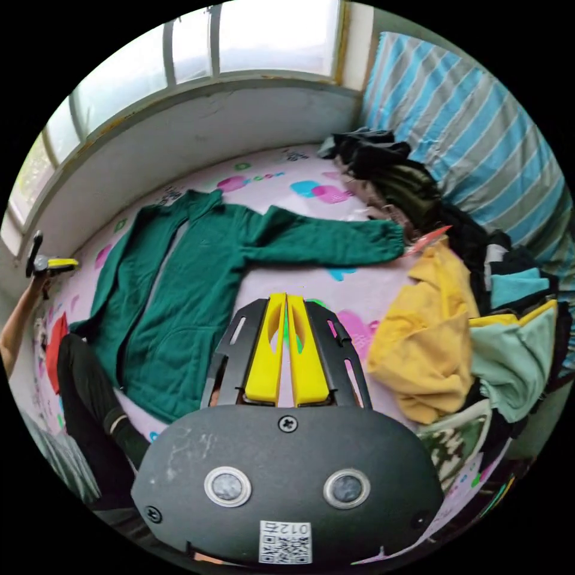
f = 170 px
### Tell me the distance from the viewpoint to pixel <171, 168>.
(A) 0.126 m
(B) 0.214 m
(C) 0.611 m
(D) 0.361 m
C

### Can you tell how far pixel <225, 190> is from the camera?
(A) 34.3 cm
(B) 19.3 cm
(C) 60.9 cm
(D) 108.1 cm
C

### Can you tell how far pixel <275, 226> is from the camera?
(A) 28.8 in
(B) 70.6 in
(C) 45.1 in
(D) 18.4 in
D

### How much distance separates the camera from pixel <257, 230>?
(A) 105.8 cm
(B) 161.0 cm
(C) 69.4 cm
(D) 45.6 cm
D

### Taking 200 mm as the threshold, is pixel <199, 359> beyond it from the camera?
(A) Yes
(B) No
A

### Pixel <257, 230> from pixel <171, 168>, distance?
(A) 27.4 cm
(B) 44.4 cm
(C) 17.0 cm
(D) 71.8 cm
D

